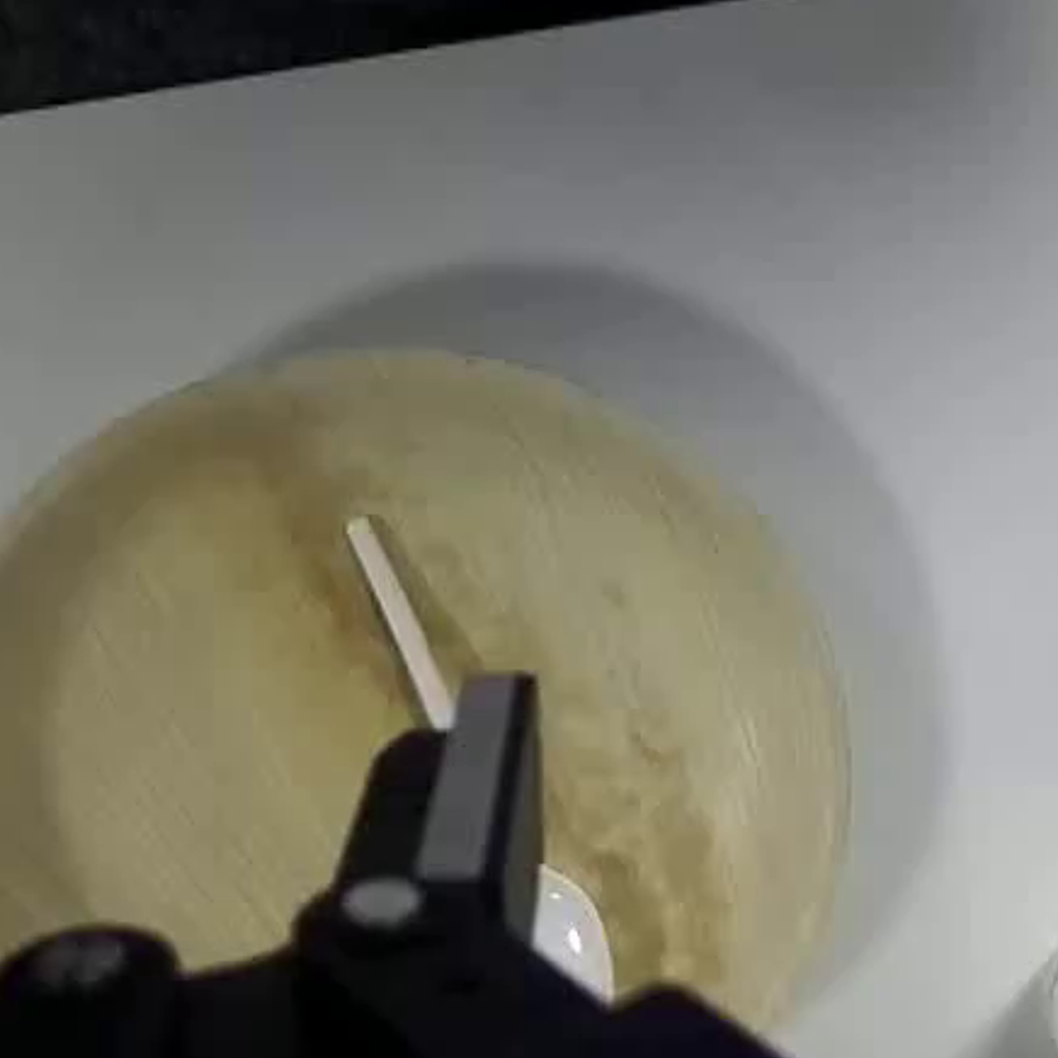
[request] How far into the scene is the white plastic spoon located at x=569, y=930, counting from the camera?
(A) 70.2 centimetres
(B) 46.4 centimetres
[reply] B
